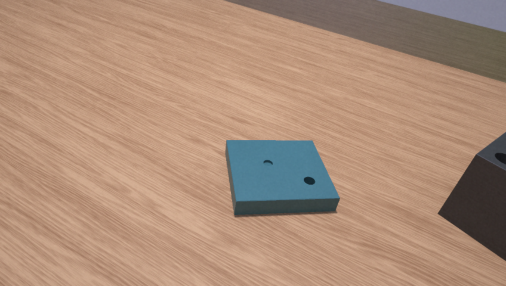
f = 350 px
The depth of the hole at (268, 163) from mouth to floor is 0.3 cm.
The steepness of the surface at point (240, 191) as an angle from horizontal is 0 deg.
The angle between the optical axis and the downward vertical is 54 deg.
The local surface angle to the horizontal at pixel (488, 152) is 0 deg.
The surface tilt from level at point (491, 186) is 90 deg.
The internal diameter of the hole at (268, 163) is 1.0 cm.
